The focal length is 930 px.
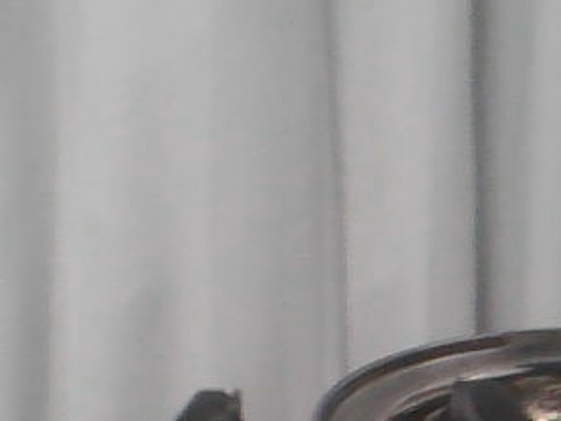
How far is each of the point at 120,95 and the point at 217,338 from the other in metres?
0.172

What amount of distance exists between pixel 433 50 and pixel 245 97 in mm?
146

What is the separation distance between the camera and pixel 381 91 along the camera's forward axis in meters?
0.661

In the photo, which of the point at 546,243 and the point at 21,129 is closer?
the point at 21,129

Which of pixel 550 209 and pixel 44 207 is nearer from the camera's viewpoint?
pixel 44 207

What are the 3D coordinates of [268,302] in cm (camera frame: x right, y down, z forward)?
(-0.8, 6.3, 63.7)

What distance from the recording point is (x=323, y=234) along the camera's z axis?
650 mm

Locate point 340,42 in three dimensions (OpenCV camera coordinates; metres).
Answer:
(0.042, -0.118, 0.658)

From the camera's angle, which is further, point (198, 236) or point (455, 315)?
point (455, 315)

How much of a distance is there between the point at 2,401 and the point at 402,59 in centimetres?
35.4

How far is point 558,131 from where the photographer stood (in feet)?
2.308

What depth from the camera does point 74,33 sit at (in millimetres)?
604

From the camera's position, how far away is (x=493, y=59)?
28.09 inches

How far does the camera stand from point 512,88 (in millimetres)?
710

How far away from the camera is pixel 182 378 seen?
0.637 metres

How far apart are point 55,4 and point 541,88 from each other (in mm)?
353

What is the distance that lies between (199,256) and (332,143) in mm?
123

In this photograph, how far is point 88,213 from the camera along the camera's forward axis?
2.019ft

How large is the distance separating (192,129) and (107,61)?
6.7 cm

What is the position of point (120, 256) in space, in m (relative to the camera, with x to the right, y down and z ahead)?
(-0.104, 0.030, 0.616)

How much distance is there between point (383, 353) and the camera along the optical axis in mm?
682
